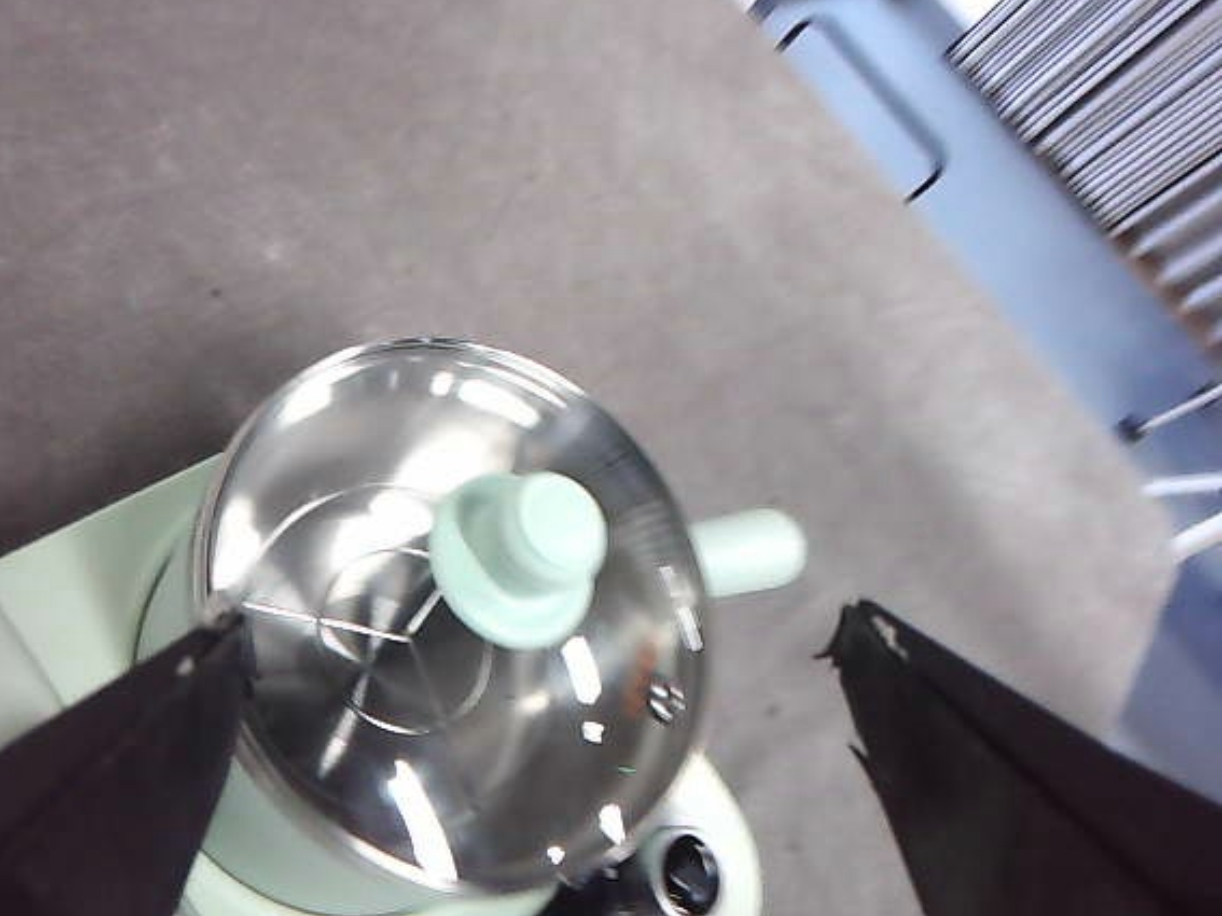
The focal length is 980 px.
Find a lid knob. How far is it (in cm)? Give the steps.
Pixel: (520, 539)
Opposite edges: (519, 475), (519, 647)
Span in the image = 647 - 475 = 172 px
True span ≈ 4.5 cm
Depth = focal length × true span / span in the image = 980 × 4.5 / 172 = 25.6 cm
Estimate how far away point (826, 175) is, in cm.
78.9
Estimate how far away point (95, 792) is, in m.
0.088
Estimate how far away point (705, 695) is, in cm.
29.6
